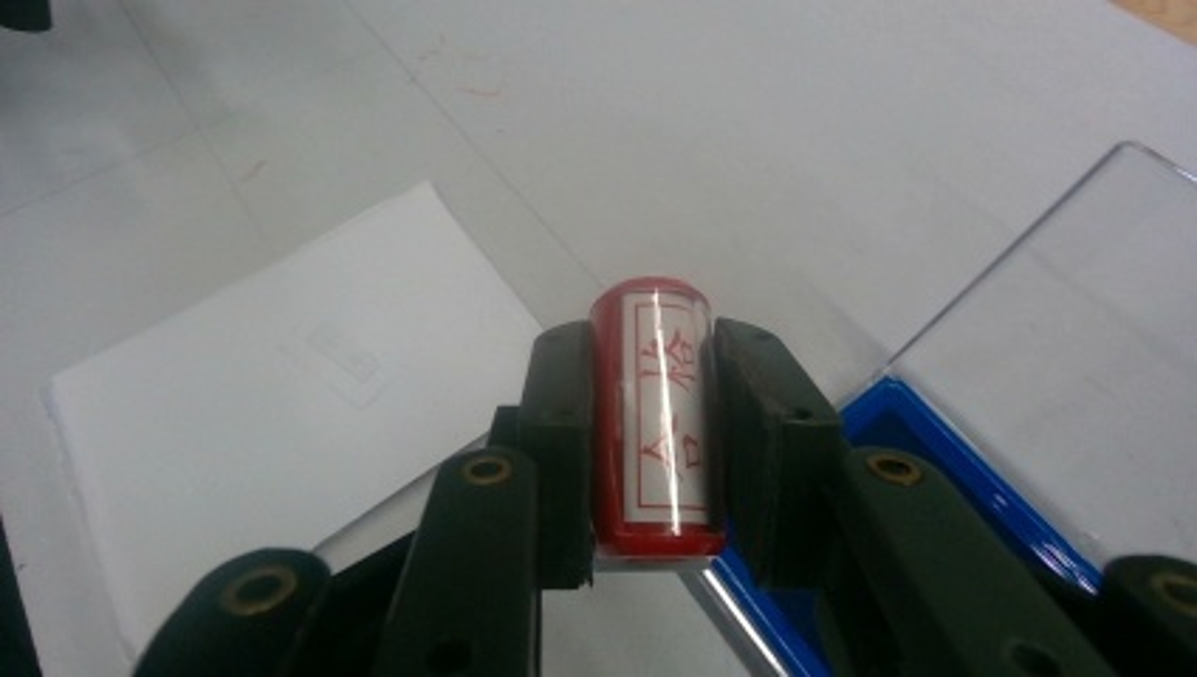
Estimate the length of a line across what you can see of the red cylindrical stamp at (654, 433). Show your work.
Physical span ≈ 4.6 cm
Opposite edges: (647, 277), (660, 556)
Span in the image = √((660 - 647)² + (556 - 277)²) = 279 px
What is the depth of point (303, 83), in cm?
28.1
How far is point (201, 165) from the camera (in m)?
0.257
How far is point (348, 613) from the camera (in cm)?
6.3
